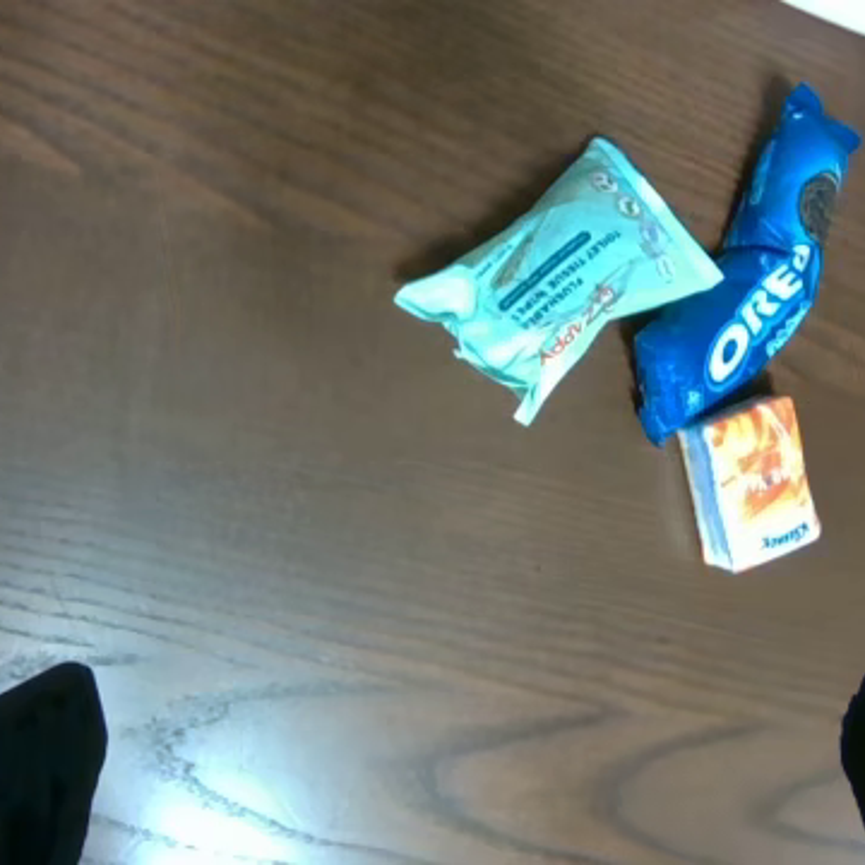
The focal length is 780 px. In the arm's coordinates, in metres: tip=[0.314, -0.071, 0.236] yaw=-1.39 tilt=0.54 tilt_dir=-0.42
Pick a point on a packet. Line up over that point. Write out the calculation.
Packet: pixel (599, 255)
Where the gripper would land: (279, 504)
Error right in the picture ≈ 0.123 m
Error up in the picture ≈ 0.104 m
Picture right, in the arm's axes = (cos(yaw), sin(yaw)) = (cos(-1.39), sin(-1.39)) = (0.180, -0.984)
Picture up, in the arm's axes = (-sin(yaw), cos(yaw)) = (0.984, 0.180)
Move = error right × picture right + error up × picture up = 0.123 × (0.180, -0.984) + 0.104 × (0.984, 0.180) = (0.124, -0.102) m
New position = tip + move = (0.314, -0.071) + (0.124, -0.102) = (0.438, -0.173) m
Length of the move = √(0.124² + (-0.102)²) = 0.161 m
Lined up before moving (within 0.02 m)? 0.161 ≥ 0.02, so no
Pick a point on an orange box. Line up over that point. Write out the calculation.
Orange box: pixel (755, 512)
Where the gripper would land: (279, 504)
Error right in the picture ≈ 0.213 m
Error up in the picture ≈ -0.005 m
Picture right, in the arm's axes = (cos(yaw), sin(yaw)) = (cos(-1.39), sin(-1.39)) = (0.180, -0.984)
Picture up, in the arm's axes = (-sin(yaw), cos(yaw)) = (0.984, 0.180)
Move = error right × picture right + error up × picture up = 0.213 × (0.180, -0.984) + (-0.005) × (0.984, 0.180) = (0.033, -0.210) m
New position = tip + move = (0.314, -0.071) + (0.033, -0.210) = (0.347, -0.281) m
Length of the move = √(0.033² + (-0.210)²) = 0.213 m
Lined up before moving (within 0.02 m)? 0.213 ≥ 0.02, so no
